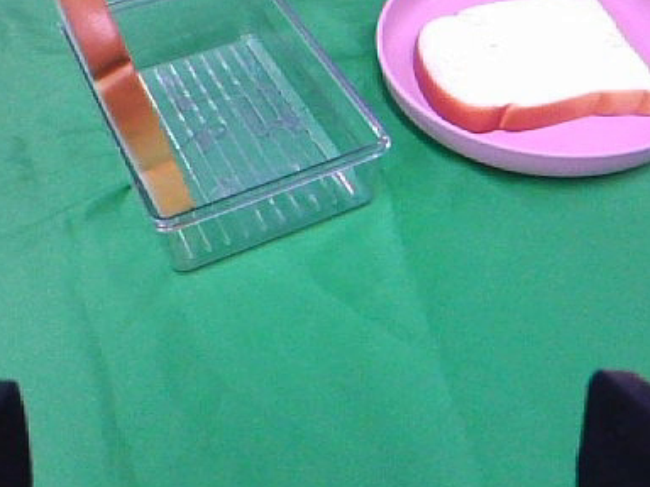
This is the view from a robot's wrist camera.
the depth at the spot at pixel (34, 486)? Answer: About 37.2 centimetres.
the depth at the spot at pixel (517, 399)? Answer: About 39.8 centimetres.
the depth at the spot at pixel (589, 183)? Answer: About 48.3 centimetres.
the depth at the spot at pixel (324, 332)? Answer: About 42.1 centimetres.
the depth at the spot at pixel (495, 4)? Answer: About 55.2 centimetres.
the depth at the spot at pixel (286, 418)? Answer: About 39.2 centimetres.
